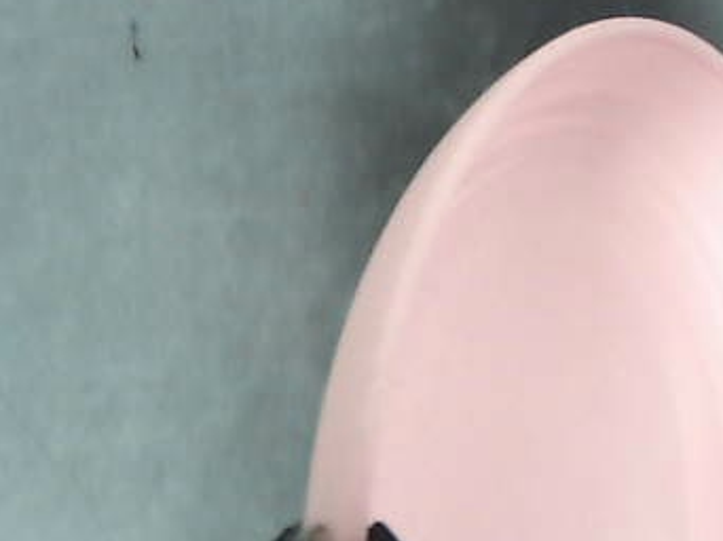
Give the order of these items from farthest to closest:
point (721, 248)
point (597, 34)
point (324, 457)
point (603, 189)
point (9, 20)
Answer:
point (9, 20) > point (721, 248) > point (603, 189) > point (597, 34) > point (324, 457)

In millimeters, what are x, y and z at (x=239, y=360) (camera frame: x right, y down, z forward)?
(-44, 33, 346)

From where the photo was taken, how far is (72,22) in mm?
372

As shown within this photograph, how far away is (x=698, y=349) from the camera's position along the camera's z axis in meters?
0.204

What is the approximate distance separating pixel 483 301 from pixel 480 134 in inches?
1.12

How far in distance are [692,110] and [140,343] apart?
0.227m

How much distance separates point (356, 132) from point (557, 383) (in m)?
0.206

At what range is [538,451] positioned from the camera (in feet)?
0.526

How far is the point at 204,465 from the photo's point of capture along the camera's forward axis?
341 mm

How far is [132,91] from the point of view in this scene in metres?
0.366

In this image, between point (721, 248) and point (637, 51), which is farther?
point (721, 248)

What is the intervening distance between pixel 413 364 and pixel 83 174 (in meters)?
0.254

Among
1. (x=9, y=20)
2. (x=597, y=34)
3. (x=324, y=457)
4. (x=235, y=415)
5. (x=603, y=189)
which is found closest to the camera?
(x=324, y=457)

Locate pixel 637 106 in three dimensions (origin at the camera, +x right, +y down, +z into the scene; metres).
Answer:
(0.048, -0.029, 0.172)

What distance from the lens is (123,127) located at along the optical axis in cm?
36.4

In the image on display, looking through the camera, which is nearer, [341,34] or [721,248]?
[721,248]

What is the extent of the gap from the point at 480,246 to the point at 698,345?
0.076 meters

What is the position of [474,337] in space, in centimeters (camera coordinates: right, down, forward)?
(1.8, 1.0, 15.0)

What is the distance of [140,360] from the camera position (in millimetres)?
349

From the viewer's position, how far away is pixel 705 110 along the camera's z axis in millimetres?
185

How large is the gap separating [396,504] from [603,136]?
76 mm

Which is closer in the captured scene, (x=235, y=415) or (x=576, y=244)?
(x=576, y=244)

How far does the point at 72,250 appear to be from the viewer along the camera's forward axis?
14.10 inches
